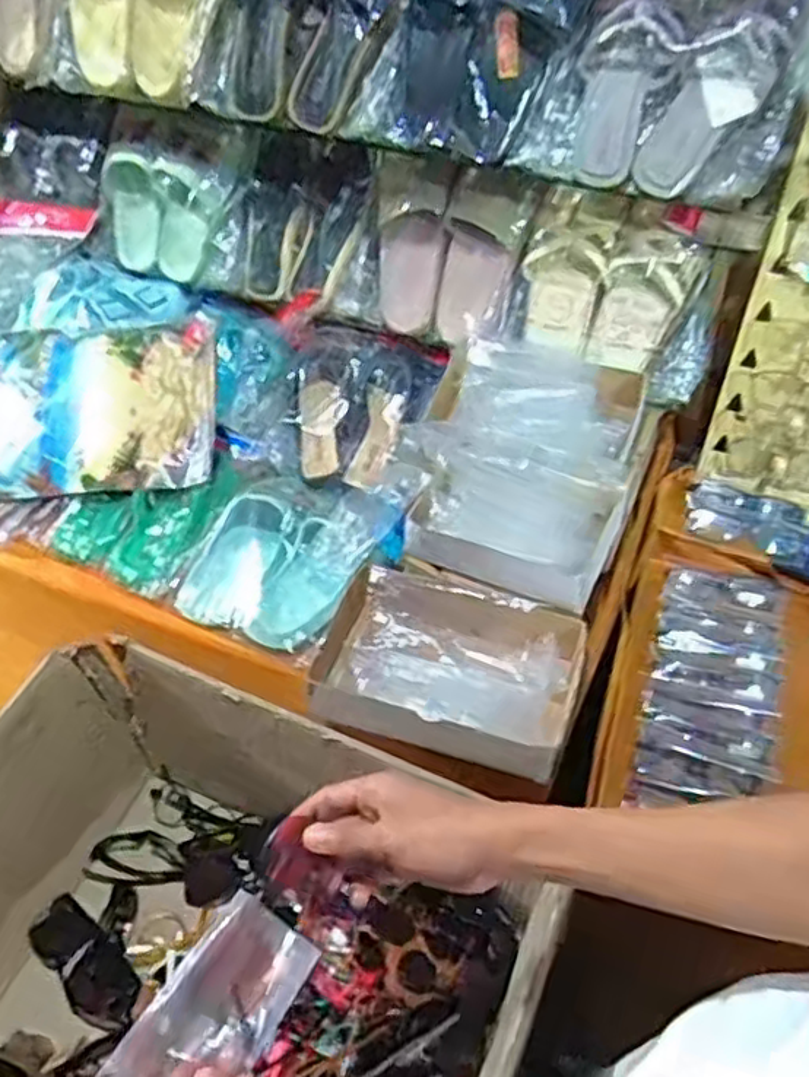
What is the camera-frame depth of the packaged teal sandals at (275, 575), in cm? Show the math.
Edge pixels: (386, 489), (276, 651)
Real size across the line of sight ≈ 21.4 cm
Size in the image = √((386 - 276)² + (651 - 489)²) = 196 px
Focal length ≈ 850 px
Depth = focal length × real size / size in the image = 850 × 21.4 / 196 = 92.8 cm
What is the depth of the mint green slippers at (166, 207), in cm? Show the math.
Edge pixels: (160, 156), (160, 274)
Real size across the line of sight ≈ 16.2 cm
Size in the image = 274 - 156 = 118 px
Depth = focal length × real size / size in the image = 850 × 16.2 / 118 = 116.7 cm
